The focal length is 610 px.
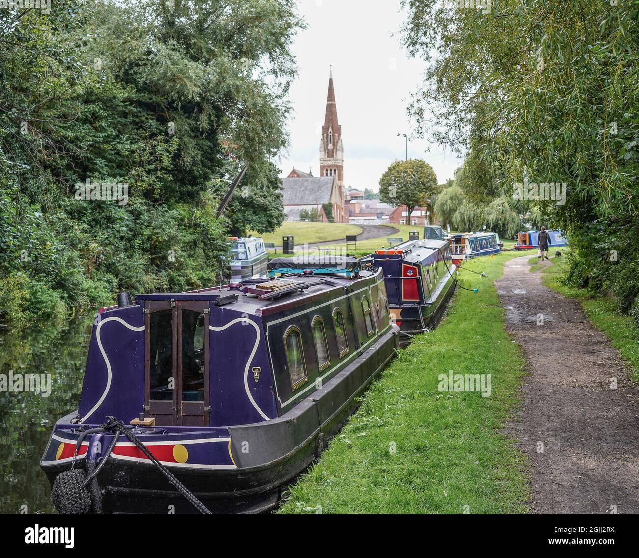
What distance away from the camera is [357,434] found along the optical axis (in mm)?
7469

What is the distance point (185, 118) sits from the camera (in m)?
21.6

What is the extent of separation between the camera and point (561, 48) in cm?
668

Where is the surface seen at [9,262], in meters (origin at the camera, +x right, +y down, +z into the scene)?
(-6.22, -0.33, 12.27)

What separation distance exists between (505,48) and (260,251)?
2062 centimetres

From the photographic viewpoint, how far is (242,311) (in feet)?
19.0

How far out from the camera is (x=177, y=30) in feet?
70.2

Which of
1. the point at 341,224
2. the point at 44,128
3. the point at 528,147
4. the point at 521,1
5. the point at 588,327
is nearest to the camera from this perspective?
the point at 521,1

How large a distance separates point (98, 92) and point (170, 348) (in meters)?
14.8

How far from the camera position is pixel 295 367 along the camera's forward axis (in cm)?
668

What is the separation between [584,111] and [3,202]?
10.4 m

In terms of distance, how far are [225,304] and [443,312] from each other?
1213cm

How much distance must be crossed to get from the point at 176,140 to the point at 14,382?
484 inches

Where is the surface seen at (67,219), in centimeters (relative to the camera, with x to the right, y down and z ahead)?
(-761, -180, 1842)

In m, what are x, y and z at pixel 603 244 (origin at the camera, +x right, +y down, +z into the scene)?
(5.69, -0.68, 12.25)

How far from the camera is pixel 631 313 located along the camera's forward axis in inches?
482

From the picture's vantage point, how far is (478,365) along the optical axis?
10.1 meters

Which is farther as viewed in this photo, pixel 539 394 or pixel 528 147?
pixel 539 394

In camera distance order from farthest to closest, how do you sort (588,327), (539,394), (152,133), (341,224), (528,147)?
(341,224) → (152,133) → (588,327) → (539,394) → (528,147)

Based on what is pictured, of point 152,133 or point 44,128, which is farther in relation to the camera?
point 152,133

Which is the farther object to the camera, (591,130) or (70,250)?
(70,250)

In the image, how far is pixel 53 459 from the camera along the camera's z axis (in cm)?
565

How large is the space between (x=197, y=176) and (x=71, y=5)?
9334mm
